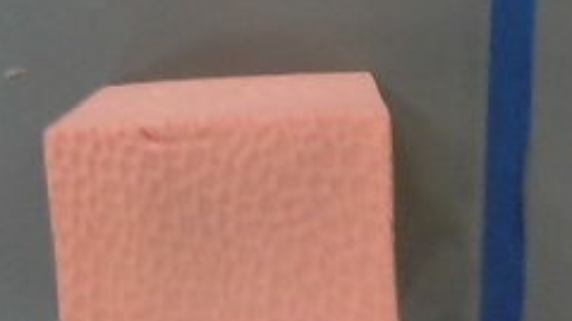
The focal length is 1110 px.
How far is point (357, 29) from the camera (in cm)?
24.6
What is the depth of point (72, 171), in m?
0.189
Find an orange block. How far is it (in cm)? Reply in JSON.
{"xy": [218, 207], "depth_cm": 18.8}
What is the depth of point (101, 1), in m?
0.248
